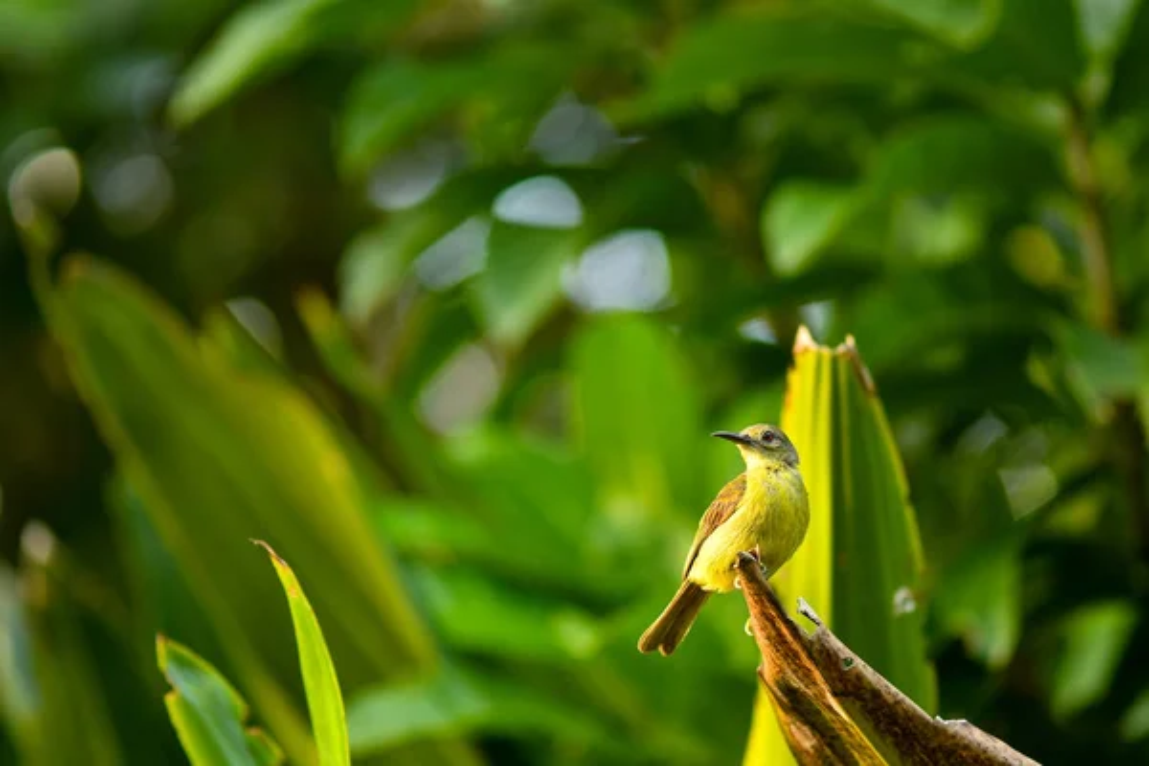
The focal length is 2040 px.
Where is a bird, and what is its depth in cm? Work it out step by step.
Position in the image: (738, 529)
Endpoints: (661, 653), (793, 445)
Span in the image = √((793 - 661)² + (653 - 445)²) = 246 px
Real span ≈ 9.8 cm
Distance = focal length · real span / span in the image = 2040 · 9.8 / 246 = 81.3 cm
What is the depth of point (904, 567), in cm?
96.0
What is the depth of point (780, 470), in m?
0.816
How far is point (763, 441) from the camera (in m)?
0.821
